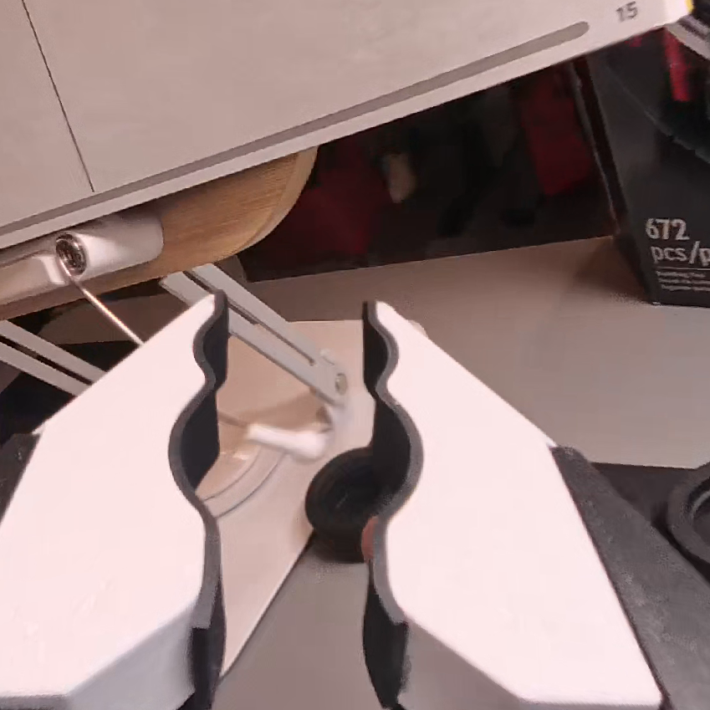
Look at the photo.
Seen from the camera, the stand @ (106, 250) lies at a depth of 176mm.
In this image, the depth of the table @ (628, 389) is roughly 276mm.
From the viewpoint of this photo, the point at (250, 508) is 316mm away.
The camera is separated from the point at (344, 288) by 446mm.
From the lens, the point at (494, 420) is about 100mm away.
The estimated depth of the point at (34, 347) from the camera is 342mm.
